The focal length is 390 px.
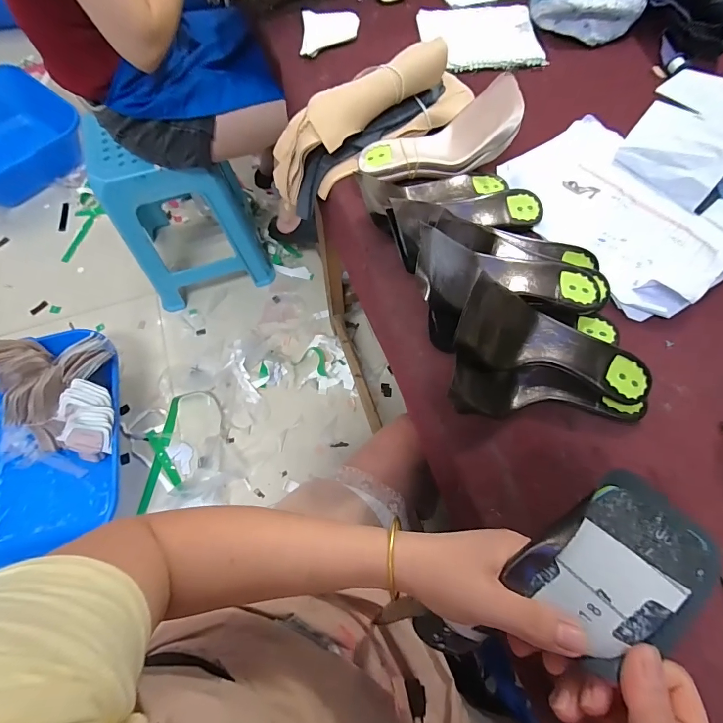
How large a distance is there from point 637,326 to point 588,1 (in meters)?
0.58

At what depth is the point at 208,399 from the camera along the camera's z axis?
3.808 ft

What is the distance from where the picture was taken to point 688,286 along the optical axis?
0.46 metres

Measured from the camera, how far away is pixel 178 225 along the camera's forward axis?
4.661 ft

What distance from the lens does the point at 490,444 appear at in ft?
1.37

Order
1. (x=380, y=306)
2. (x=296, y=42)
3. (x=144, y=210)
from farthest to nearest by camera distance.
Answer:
1. (x=144, y=210)
2. (x=296, y=42)
3. (x=380, y=306)

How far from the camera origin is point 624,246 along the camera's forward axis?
512 millimetres

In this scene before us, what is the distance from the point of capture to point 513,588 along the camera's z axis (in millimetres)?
240

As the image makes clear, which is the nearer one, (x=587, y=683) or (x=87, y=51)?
(x=587, y=683)

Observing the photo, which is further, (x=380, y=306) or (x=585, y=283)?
(x=380, y=306)

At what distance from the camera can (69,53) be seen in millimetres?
689

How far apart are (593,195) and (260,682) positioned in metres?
0.67

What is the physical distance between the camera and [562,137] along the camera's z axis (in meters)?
0.59

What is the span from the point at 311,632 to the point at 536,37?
95.2cm

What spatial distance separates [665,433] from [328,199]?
524 millimetres

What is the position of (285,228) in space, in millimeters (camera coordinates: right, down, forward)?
(-234, -407, 1193)

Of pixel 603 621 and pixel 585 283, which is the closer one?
pixel 603 621

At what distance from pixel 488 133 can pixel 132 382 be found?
1.14 metres

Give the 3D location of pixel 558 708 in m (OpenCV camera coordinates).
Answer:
(0.118, 0.208, 0.233)

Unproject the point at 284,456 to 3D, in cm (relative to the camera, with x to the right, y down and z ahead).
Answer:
(-22.0, 27.0, 110.8)

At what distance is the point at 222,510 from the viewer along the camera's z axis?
280mm

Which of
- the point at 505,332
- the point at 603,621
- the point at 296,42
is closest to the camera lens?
the point at 603,621

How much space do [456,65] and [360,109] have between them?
248mm
